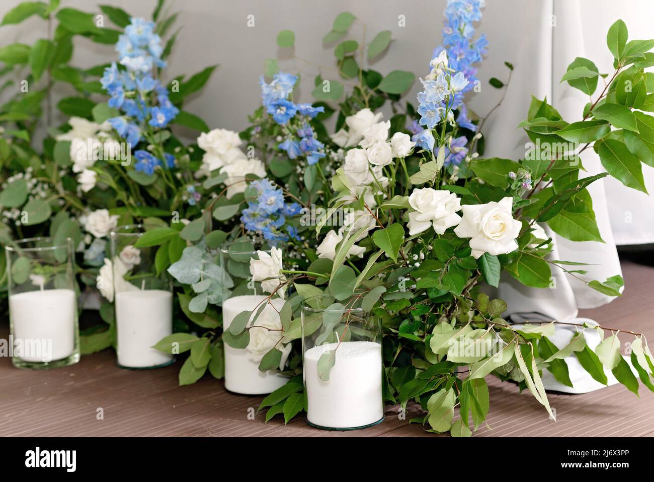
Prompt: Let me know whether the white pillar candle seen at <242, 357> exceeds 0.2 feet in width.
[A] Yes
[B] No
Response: A

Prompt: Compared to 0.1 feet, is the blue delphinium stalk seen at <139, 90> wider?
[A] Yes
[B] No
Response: A

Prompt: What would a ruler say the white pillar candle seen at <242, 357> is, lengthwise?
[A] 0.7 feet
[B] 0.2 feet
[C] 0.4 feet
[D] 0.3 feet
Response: C

